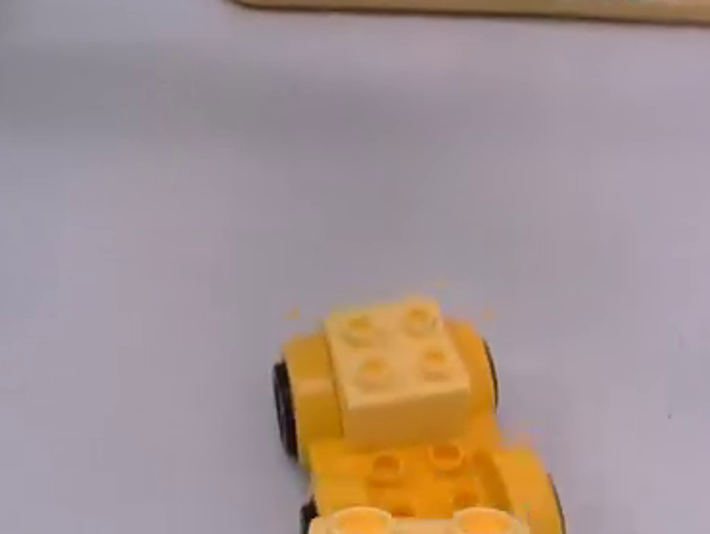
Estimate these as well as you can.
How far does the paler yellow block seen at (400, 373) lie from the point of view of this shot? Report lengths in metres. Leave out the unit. 0.188
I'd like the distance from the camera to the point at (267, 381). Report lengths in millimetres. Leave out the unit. 239
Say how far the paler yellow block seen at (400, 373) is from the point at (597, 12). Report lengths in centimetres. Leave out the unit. 36.9
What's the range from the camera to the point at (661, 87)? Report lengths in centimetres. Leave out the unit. 41.1
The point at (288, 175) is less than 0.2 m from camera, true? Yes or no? No.
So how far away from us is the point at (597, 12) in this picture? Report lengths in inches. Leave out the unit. 18.6
